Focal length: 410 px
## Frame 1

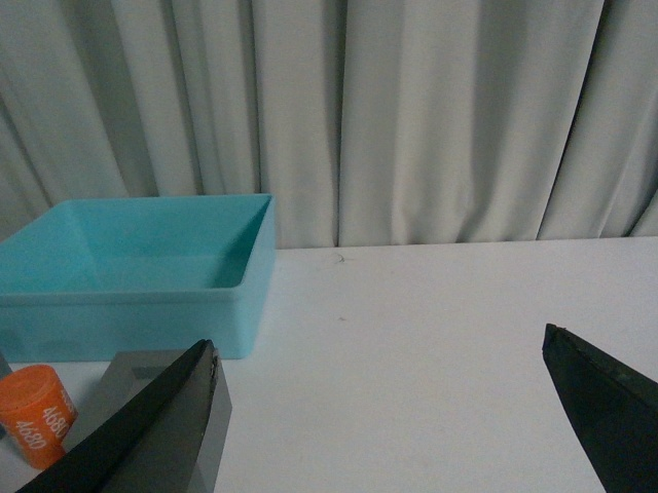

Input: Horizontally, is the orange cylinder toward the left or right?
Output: Left
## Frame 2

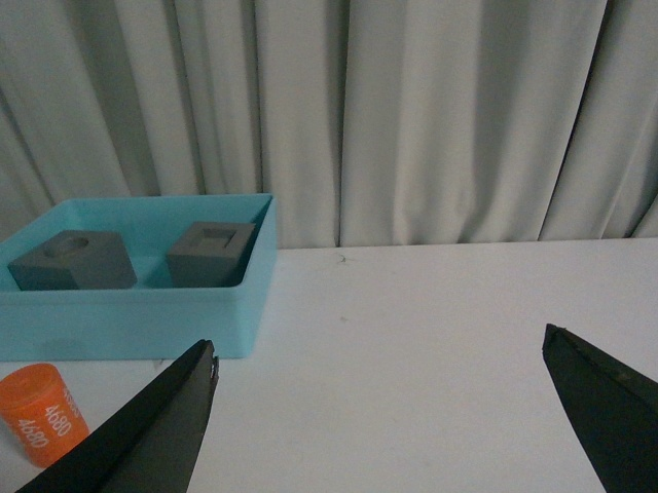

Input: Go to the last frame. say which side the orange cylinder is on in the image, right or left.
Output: Left
